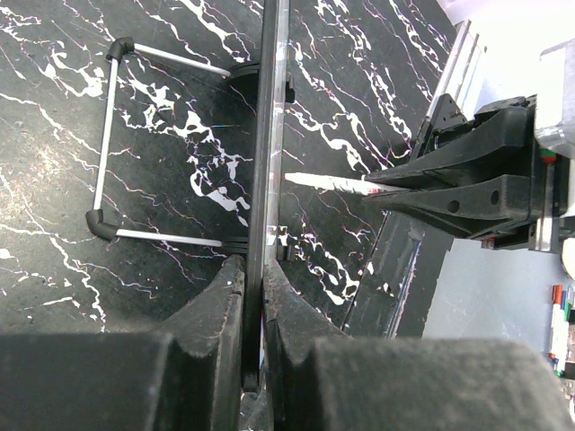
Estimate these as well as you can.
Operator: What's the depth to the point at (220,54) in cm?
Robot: 35.7 centimeters
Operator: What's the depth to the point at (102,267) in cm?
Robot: 26.5 centimeters
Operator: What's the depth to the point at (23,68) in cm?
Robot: 25.1 centimeters
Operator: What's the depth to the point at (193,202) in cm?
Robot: 31.7 centimeters
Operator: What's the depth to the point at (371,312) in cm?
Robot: 43.1 centimeters
